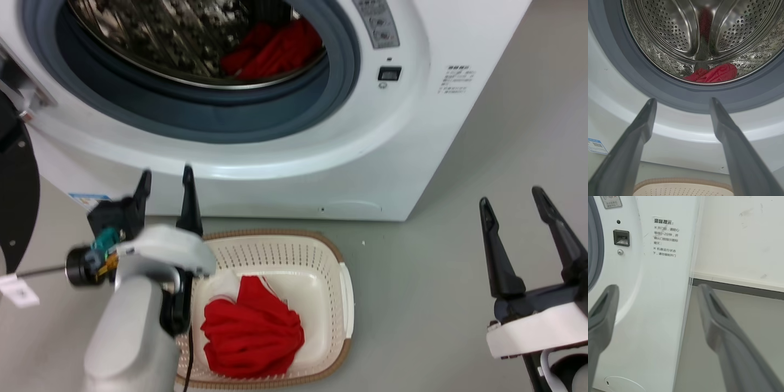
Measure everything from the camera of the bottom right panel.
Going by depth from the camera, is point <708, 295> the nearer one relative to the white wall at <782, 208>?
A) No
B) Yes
B)

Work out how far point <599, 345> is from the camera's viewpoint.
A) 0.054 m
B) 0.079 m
B)

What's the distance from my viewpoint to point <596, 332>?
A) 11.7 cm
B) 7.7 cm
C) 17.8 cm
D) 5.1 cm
B)

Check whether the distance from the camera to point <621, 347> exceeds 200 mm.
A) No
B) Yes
B)

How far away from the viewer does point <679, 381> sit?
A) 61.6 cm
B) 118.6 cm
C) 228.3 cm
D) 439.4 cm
A)

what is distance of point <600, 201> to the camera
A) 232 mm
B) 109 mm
A)

